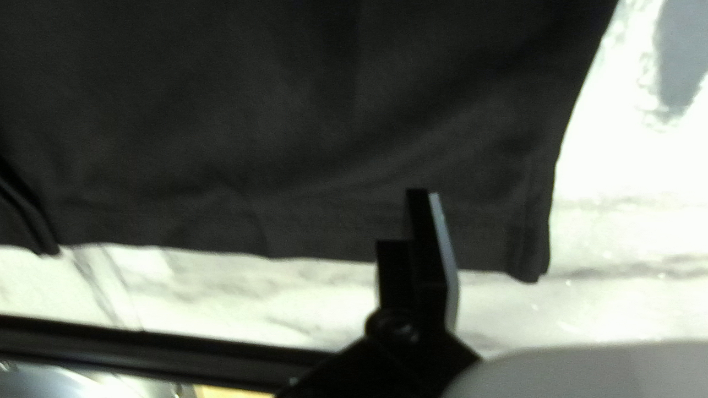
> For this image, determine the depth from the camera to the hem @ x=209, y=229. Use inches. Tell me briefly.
Around 9.0 in.
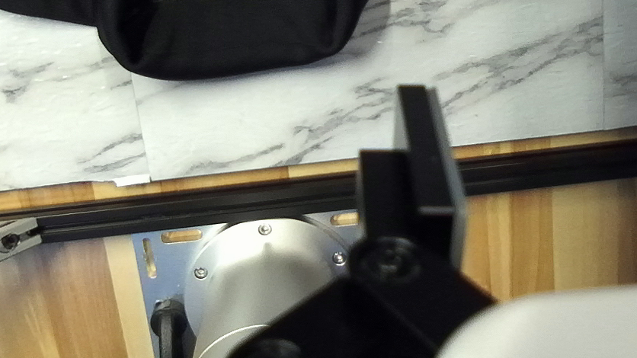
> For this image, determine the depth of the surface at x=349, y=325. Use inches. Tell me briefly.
Around 4.0 in.
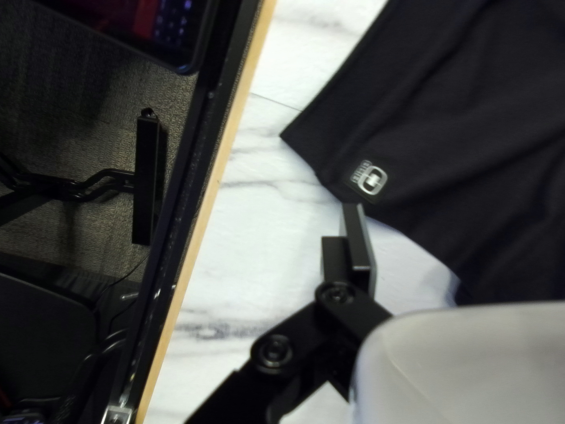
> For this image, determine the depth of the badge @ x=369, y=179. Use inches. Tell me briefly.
Around 9.7 in.
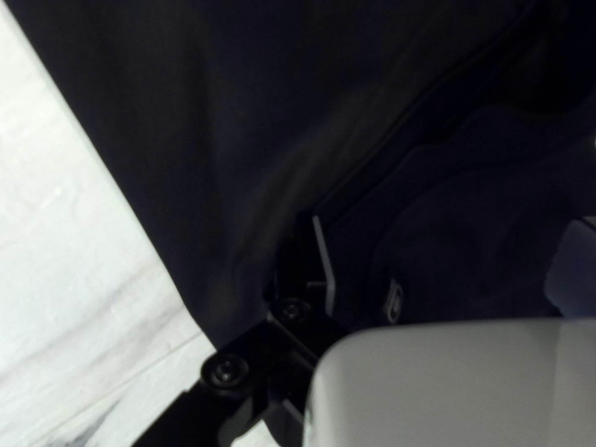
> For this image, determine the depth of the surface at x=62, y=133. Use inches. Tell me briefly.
Around 4.5 in.
